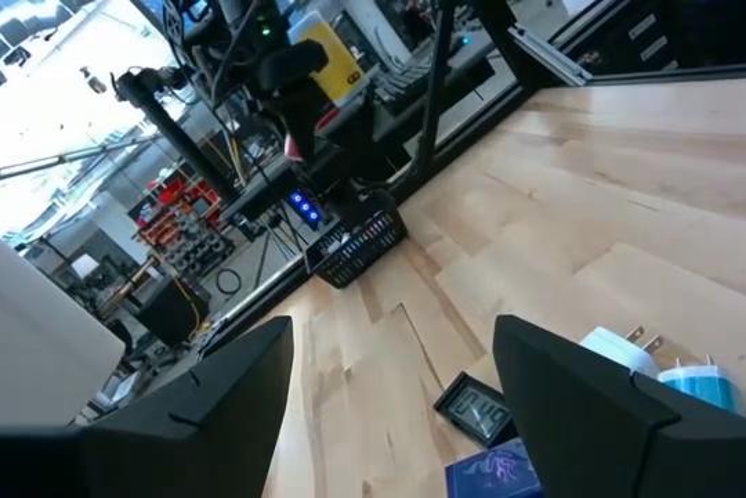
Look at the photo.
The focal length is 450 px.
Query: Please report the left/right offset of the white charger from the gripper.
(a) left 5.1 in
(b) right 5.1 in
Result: b
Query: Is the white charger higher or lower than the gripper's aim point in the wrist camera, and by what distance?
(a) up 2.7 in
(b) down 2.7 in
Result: b
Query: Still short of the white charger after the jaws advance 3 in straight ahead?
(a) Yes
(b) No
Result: a
